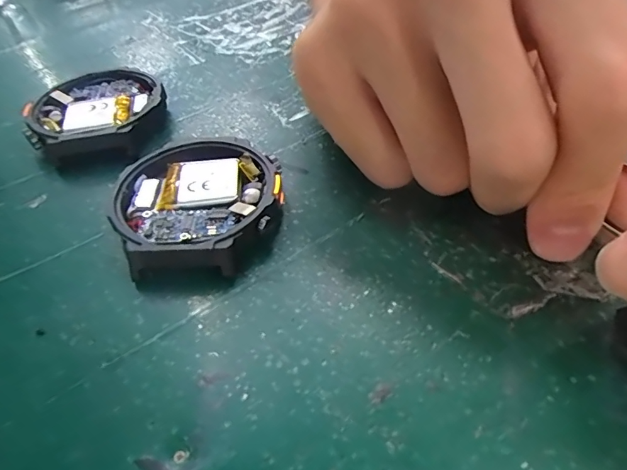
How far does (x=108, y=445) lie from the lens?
0.309 feet

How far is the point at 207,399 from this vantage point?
0.327 ft

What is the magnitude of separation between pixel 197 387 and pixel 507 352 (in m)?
0.071

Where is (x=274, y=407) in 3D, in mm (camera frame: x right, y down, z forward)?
(-8, 38, 98)

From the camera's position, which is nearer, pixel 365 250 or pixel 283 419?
pixel 283 419

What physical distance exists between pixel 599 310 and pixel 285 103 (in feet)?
0.427

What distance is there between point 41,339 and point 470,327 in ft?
0.345

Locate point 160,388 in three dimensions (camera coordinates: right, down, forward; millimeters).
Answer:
(-34, 35, 102)

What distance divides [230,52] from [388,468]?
0.635 feet

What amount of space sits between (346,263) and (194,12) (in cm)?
20.0

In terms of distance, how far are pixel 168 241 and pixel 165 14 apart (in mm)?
186

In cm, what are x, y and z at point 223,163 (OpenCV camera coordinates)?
(-2.8, -2.3, 14.3)

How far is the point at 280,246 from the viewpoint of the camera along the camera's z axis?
0.424 ft

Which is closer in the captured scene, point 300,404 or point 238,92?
point 300,404

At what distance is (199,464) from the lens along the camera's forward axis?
0.297ft

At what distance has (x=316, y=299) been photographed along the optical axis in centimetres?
11.6

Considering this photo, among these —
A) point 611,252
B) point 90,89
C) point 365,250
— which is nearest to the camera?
point 611,252

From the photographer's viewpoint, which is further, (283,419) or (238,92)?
(238,92)

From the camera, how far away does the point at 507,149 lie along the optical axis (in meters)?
0.097

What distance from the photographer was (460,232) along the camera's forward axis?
12.8 centimetres

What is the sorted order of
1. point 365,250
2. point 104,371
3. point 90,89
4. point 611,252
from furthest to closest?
1. point 90,89
2. point 365,250
3. point 104,371
4. point 611,252

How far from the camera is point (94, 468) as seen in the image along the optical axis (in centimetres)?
9.1

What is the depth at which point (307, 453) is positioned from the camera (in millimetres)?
92
